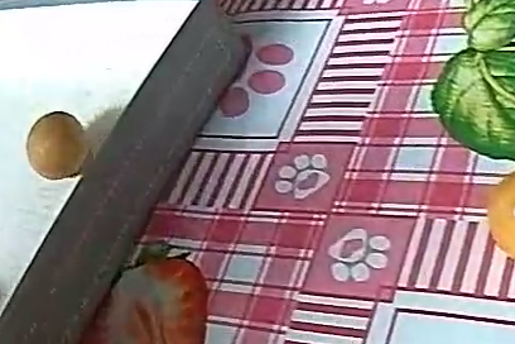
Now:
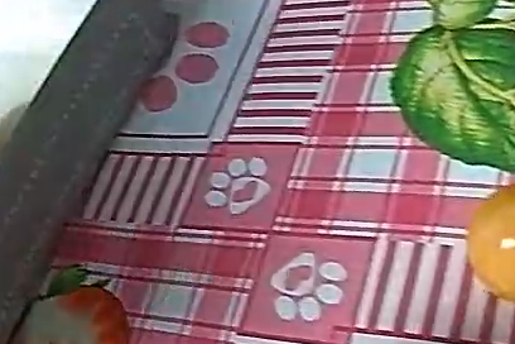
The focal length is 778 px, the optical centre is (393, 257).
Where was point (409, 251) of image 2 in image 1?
[443, 226]
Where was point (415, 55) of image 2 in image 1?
[452, 71]
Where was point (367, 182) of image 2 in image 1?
[410, 173]
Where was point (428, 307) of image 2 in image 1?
[457, 270]
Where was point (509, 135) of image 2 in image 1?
out of view
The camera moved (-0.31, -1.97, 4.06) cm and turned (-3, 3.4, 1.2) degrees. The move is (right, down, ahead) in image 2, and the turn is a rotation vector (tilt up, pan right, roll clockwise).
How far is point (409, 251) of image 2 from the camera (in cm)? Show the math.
Match in image 1: (443, 226)
Lens distortion: small
Corrected for the turn = (443, 226) rotated by (3, -3.4, -1.2) degrees = (396, 185)
Disparity in y = 185 − 251 = -66 px
Pixels from centre = 185 − 257 = -72 px
Depth = (focal length × move down − pixels from centre × move ahead) / disparity = (778 × (-1.97) − (-72) × 4.06) / (-66) = (-1532.66 − (-292.32)) / (-66) = -1240.34 / (-66) = 18.8 cm
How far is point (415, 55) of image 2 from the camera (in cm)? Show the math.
Match in image 1: (452, 71)
Lens distortion: too large to triangulate
Estimated depth ≈ 21.7 cm
